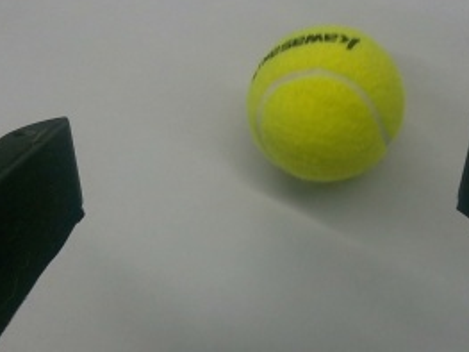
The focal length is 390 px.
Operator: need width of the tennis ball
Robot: 2.4 in
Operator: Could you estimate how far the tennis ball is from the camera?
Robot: 5.6 in
